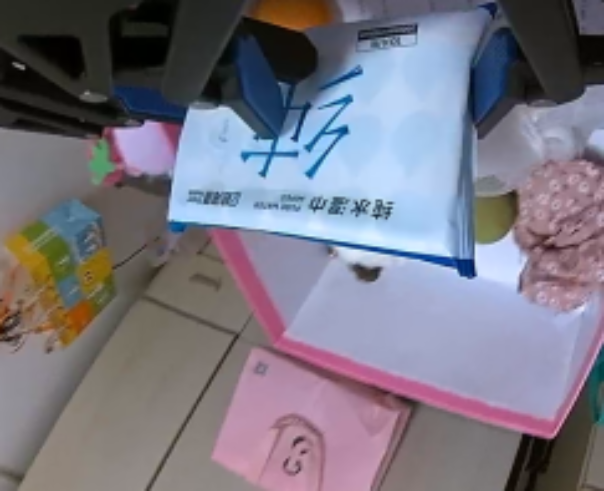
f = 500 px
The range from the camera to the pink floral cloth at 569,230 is 0.217 meters.
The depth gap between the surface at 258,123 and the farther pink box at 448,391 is 0.165 meters.
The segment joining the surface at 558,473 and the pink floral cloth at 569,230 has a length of 1.072 meters.
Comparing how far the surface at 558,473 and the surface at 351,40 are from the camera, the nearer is the surface at 351,40.
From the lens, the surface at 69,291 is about 0.994 meters away.
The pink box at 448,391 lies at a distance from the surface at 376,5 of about 0.235 meters.
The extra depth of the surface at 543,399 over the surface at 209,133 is 0.100 meters.
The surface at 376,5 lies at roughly 0.236 meters from the camera.
